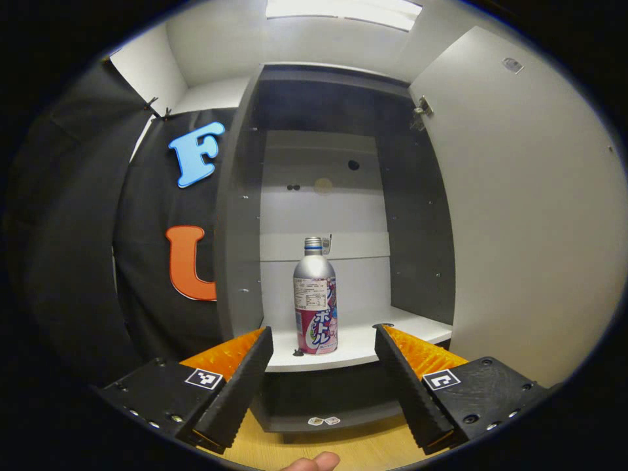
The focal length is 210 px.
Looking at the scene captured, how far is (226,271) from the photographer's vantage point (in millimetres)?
227

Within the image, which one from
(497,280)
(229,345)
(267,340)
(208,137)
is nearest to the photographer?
(229,345)

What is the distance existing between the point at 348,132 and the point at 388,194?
274 millimetres

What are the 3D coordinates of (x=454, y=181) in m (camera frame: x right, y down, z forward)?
(0.236, -0.105, 0.284)

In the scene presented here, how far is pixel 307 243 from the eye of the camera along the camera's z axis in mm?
300

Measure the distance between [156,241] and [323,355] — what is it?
719 millimetres

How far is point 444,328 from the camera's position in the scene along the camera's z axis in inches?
11.29

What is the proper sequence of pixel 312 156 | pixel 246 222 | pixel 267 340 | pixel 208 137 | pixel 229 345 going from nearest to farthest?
pixel 229 345 → pixel 267 340 → pixel 246 222 → pixel 312 156 → pixel 208 137

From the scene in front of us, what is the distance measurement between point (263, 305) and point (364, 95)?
62.9cm

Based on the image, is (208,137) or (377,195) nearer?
(377,195)

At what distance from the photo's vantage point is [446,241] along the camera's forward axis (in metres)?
0.322

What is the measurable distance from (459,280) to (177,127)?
125.4 cm

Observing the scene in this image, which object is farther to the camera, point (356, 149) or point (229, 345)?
point (356, 149)

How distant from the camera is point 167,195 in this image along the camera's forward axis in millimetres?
677

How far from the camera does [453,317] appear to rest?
0.948ft

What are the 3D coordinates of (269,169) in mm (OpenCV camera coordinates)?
(-128, -214, 561)

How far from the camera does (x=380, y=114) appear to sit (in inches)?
18.19

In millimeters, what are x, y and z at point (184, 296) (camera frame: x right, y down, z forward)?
(-450, 234, 590)

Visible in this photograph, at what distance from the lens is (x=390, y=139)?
1.666ft

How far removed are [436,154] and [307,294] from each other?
0.363m

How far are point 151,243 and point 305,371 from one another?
0.722m

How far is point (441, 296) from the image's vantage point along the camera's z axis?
328 mm
